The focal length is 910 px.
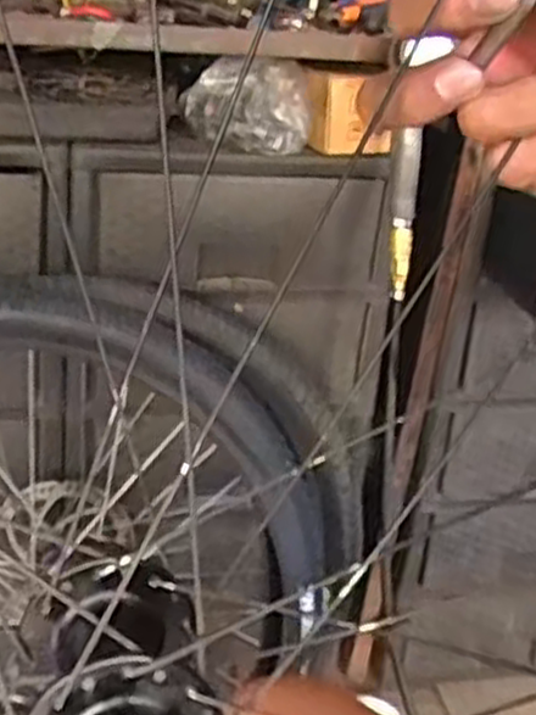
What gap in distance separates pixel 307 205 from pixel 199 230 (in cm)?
12.1

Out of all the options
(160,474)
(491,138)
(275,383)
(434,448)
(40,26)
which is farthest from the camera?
(434,448)

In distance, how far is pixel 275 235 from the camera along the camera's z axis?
0.993 meters

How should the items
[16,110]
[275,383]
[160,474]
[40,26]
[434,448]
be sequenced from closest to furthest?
[40,26]
[16,110]
[275,383]
[160,474]
[434,448]

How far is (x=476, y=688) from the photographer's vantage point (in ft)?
4.715

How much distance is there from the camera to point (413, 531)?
4.140ft

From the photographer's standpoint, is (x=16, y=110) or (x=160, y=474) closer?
(x=16, y=110)

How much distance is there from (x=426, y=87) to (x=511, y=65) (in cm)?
5.5

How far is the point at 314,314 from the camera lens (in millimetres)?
1057

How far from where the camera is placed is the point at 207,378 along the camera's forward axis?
0.924m

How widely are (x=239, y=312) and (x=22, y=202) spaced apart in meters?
0.275

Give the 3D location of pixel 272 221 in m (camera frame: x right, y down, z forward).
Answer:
(0.005, -0.149, 0.981)

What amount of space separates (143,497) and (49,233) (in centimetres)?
33.7

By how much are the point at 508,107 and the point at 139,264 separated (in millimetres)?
720

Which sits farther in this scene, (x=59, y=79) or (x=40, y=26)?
(x=59, y=79)

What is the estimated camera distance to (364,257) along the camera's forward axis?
1.007 metres

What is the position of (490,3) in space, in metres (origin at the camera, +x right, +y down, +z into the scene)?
(0.073, -0.116, 0.287)

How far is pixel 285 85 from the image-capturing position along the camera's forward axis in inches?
36.99

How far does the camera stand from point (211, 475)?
1100 millimetres

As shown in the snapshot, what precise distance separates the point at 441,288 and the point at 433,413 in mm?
189

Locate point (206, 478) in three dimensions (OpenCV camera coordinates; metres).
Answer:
(-0.074, 0.139, 1.108)

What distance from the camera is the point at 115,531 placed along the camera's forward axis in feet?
3.561
